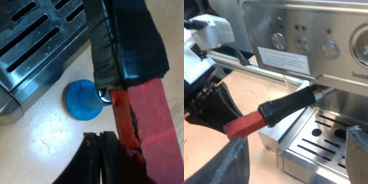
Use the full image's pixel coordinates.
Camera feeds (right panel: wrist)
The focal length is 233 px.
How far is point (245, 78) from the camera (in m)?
0.707
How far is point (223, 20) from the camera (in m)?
0.275
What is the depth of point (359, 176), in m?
0.098
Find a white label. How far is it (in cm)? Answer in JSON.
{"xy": [284, 59], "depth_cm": 26.8}
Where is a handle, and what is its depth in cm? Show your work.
Location: (288, 101)
Edges: (274, 100), (283, 119)
Size in pixels = sqrt((283 - 274)**2 + (119 - 100)**2) = 21 px
True size ~ 3.2 cm
Distance = focal length * true size / size in pixels = 233 * 3.2 / 21 = 35.5 cm
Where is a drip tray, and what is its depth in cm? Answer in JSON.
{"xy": [326, 132], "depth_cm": 42.5}
